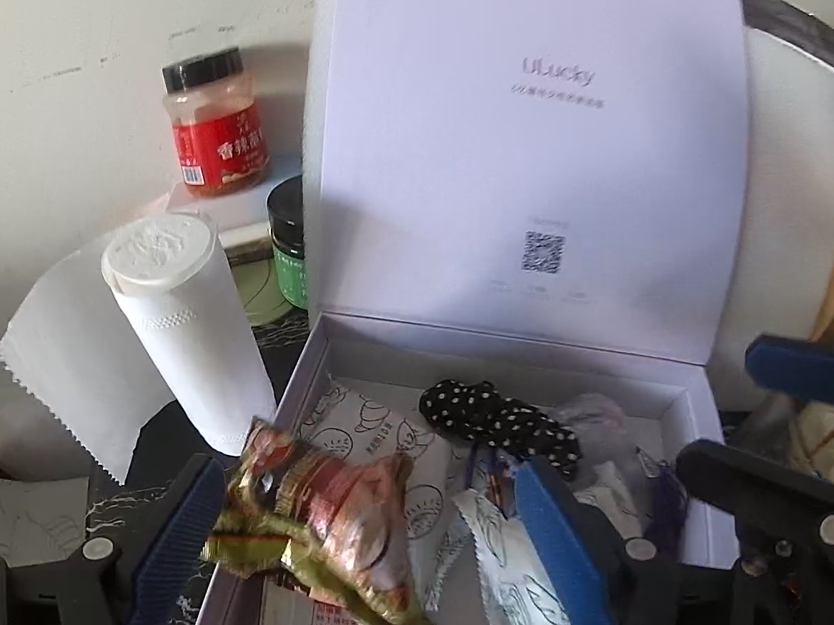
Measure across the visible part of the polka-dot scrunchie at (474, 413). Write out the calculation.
Actual size ≈ 2.8 cm
Edge pixels: (493, 446), (511, 398)
Apparent size = √((511 - 493)² + (446 - 398)²) = 51 px
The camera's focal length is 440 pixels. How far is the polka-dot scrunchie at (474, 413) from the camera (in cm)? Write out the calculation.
Distance = focal length × actual size / apparent size = 440 × 2.8 / 51 = 24.2 cm
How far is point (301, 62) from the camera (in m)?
0.330
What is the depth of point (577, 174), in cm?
21.0
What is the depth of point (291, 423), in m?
0.231
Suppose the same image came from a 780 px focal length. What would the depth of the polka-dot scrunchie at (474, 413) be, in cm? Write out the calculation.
Distance = focal length × actual size / apparent size = 780 × 2.8 / 51 = 42.8 cm
